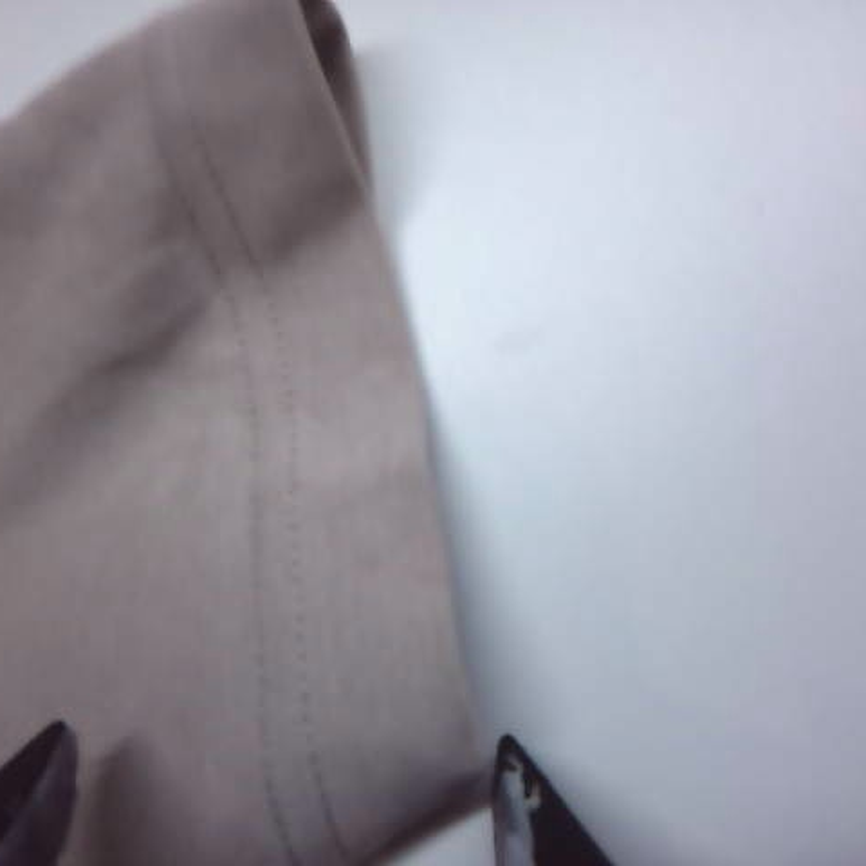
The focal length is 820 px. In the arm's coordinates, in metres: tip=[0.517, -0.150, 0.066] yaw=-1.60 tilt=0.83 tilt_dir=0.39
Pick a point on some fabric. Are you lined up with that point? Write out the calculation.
Fabric: pixel (103, 486)
Going straight down, the gripper lands at: (342, 730)
Gap right in the image ≈ -0.045 m
Gap up in the image ≈ 0.034 m
Image right, in the arm's axes = (cos(yaw), sin(yaw)) = (cos(-1.60), sin(-1.60)) = (-0.029, -1.000)
Image up, in the arm's axes = (-sin(yaw), cos(yaw)) = (1.000, -0.029)
Move = gap right · image right + gap up · image up = -0.045 · (-0.029, -1.000) + 0.034 · (1.000, -0.029) = (0.035, 0.044) m
New position = tip + move = (0.517, -0.150) + (0.035, 0.044) = (0.552, -0.106) m
Length of the move = √(0.035² + 0.044²) = 0.056 m
Lined up (within 0.02 m)? 0.056 ≥ 0.02, so no
